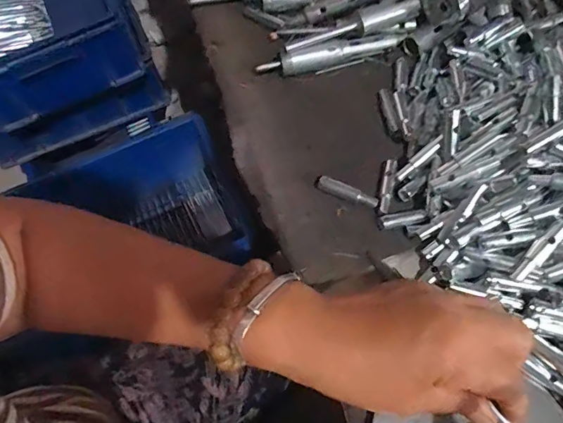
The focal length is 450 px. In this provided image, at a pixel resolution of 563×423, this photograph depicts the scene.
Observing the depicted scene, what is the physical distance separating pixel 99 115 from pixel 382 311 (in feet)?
2.787

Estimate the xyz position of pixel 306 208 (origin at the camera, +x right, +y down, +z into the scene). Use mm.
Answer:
(20, -3, 368)

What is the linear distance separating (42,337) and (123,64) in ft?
1.622

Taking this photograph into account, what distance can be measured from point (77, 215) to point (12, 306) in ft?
0.230

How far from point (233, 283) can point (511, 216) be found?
0.196 m

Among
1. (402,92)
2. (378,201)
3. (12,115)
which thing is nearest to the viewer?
(378,201)

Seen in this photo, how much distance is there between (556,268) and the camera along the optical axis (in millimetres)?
307

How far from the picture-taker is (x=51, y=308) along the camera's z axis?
0.285 meters

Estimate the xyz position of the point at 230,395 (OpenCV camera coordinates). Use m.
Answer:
(-0.052, 0.188, 0.463)

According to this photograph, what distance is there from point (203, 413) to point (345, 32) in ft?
1.311

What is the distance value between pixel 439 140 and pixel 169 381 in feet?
1.128

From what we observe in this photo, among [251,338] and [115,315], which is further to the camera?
[115,315]

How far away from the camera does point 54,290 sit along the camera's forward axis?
0.952 ft

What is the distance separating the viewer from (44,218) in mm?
306

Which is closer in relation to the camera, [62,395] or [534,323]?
[534,323]

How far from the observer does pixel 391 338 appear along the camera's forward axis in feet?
0.811

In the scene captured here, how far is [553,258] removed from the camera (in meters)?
0.310

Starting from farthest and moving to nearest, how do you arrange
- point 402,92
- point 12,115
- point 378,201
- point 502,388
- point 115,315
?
point 12,115
point 402,92
point 378,201
point 115,315
point 502,388

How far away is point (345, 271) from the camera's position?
0.346 m

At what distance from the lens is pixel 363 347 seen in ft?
0.821

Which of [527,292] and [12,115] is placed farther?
[12,115]

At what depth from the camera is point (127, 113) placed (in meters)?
0.978

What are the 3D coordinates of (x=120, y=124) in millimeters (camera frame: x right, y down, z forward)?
(-358, -193, 1004)
